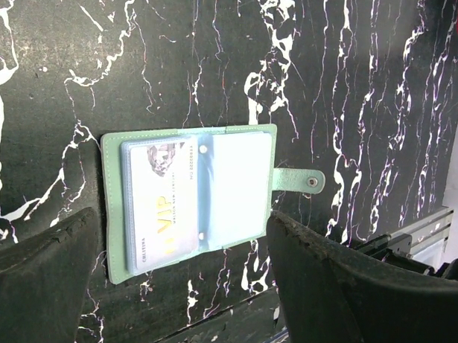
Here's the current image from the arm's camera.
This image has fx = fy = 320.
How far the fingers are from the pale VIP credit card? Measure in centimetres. Around 7.6 cm
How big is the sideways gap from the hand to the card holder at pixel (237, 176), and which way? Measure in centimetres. 4.4 cm right
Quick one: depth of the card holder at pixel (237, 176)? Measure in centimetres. Around 26.5 cm
